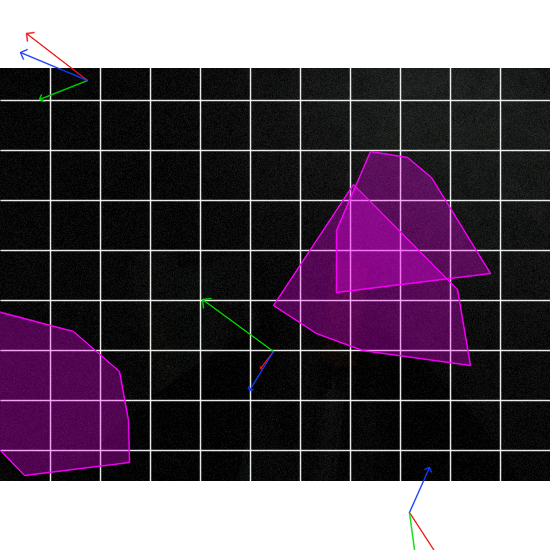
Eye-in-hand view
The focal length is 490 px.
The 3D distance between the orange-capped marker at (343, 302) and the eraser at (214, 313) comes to 1.3 in.
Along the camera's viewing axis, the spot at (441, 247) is 4.9 in out.
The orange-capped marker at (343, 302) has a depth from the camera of 4.8 in.
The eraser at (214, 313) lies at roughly 4.8 in from the camera.
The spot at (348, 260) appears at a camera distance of 5.1 in.
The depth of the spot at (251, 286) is 5.2 in.
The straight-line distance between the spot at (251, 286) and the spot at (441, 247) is 2.0 in.
